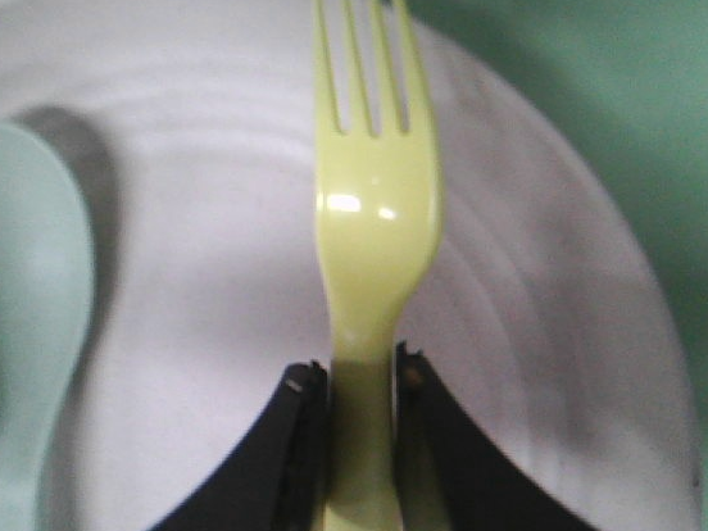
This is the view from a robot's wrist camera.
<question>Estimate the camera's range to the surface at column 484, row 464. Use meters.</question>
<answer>0.080 m</answer>
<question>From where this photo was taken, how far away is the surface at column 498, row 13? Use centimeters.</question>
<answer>15.7 cm</answer>
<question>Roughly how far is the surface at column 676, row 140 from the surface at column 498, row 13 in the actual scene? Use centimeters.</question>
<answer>5.4 cm</answer>
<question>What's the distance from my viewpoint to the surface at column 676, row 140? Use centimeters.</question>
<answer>15.8 cm</answer>
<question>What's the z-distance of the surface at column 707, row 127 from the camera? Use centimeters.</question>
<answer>15.7 cm</answer>
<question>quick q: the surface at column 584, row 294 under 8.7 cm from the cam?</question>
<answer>no</answer>
